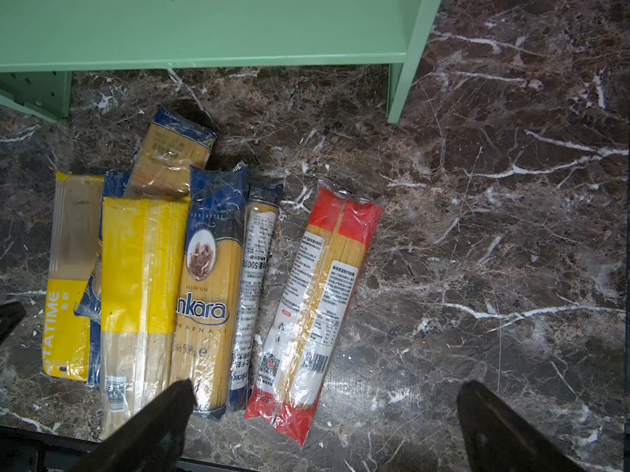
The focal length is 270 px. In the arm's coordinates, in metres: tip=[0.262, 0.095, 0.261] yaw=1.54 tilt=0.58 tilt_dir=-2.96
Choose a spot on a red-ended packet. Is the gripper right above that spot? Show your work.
Red-ended packet: at (317, 311)
Spot straight below the gripper: (346, 308)
Gap right in the picture ≈ -0.032 m
Gap up in the picture ≈ -0.003 m
Picture right, in the arm's axes = (cos(yaw), sin(yaw)) = (cos(1.54), sin(1.54)) = (0.031, 1.000)
Picture up, in the arm's axes = (-sin(yaw), cos(yaw)) = (-1.000, 0.031)
Move = gap right × picture right + gap up × picture up = -0.032 × (0.031, 1.000) + (-0.003) × (-1.000, 0.031) = (0.002, -0.032) m
New position = tip + move = (0.262, 0.095) + (0.002, -0.032) = (0.264, 0.063) m
Length of the move = √(0.002² + (-0.032)²) = 0.032 m
Lined up (within 0.02 m)? 0.032 ≥ 0.02, so no
